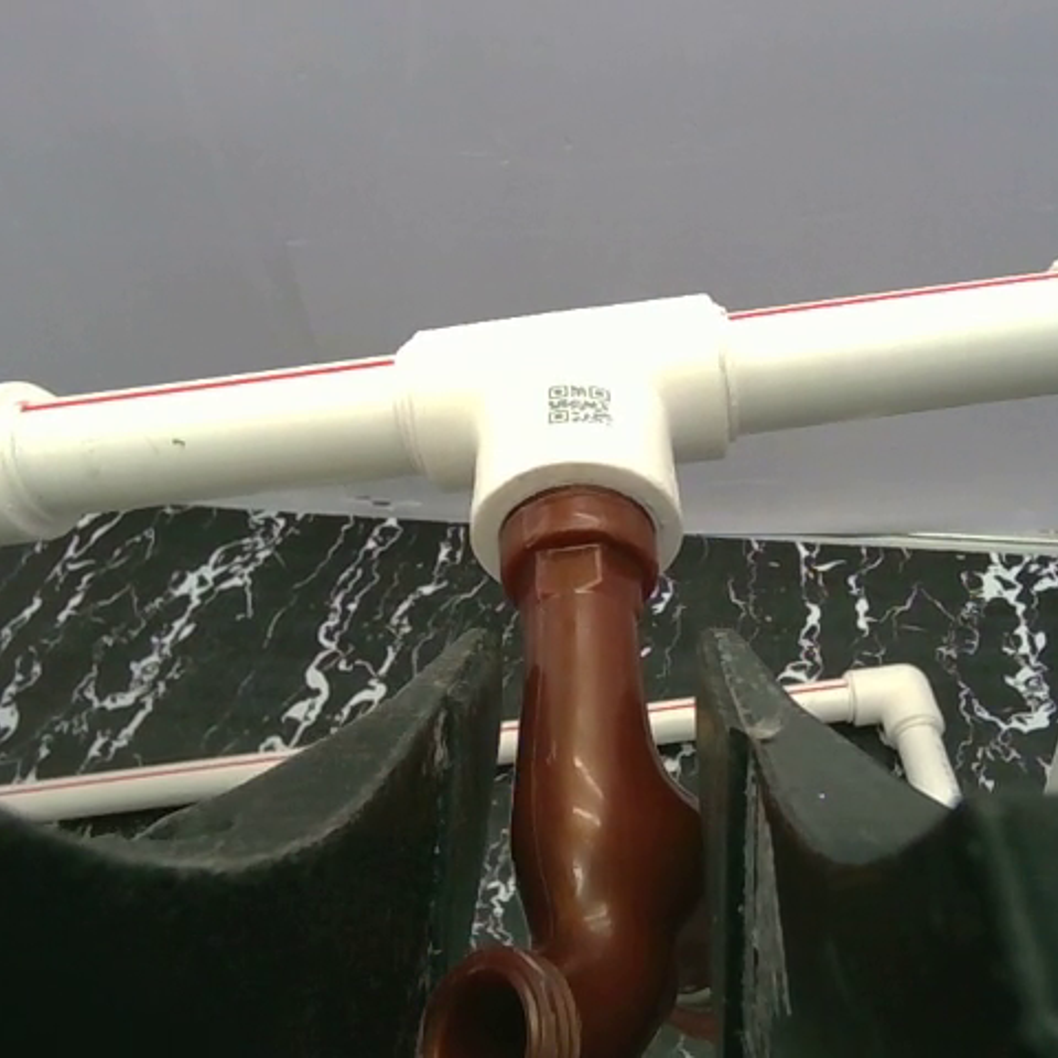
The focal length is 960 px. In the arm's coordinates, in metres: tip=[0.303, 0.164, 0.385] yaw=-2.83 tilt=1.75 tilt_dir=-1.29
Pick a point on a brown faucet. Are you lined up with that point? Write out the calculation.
Brown faucet: at (563, 1001)
Going straight down, the gripper lands at: (595, 651)
Gap right in the picture ≈ -0.003 m
Gap up in the picture ≈ -0.055 m
Picture right, in the arm's axes = (cos(yaw), sin(yaw)) = (cos(-2.83), sin(-2.83)) = (-0.952, -0.307)
Picture up, in the arm's axes = (-sin(yaw), cos(yaw)) = (0.307, -0.952)
Move = gap right · picture right + gap up · picture up = -0.003 · (-0.952, -0.307) + (-0.055) · (0.307, -0.952) = (-0.014, 0.053) m
New position = tip + move = (0.303, 0.164) + (-0.014, 0.053) = (0.289, 0.217) m
Distance to move = √((-0.014)² + 0.053²) = 0.055 m
Lined up (within 0.02 m)? 0.055 ≥ 0.02, so no
